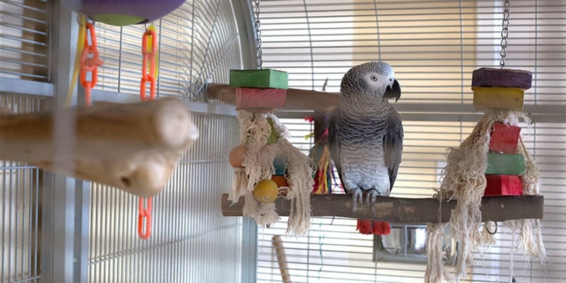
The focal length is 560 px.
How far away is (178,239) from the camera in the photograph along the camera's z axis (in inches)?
59.4

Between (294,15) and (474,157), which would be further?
(294,15)

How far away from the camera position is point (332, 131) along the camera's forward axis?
1.54m

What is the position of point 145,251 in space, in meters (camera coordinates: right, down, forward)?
(-0.33, 0.26, 1.34)

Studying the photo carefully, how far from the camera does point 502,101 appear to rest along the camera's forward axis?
3.82 feet

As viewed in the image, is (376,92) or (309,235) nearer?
(376,92)

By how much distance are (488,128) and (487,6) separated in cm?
90

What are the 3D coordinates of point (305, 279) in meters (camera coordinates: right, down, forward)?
(0.09, 0.52, 2.12)

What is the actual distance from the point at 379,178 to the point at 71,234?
83 cm

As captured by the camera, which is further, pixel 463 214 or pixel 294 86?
pixel 294 86

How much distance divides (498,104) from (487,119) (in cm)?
4

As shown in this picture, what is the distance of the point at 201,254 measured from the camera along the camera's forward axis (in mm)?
1652

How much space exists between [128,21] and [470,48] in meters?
1.71

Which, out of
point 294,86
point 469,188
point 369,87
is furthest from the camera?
point 294,86

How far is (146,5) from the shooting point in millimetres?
659

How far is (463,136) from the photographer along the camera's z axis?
2.08m

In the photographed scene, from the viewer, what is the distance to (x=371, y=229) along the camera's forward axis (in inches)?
56.7

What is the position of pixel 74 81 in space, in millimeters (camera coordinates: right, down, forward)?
(-250, -72, 668)

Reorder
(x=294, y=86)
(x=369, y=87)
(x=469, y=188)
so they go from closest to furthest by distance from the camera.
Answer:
(x=469, y=188) → (x=369, y=87) → (x=294, y=86)

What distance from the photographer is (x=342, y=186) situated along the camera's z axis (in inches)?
65.9

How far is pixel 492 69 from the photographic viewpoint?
116 cm

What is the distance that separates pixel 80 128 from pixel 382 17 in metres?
2.01

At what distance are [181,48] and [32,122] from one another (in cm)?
107
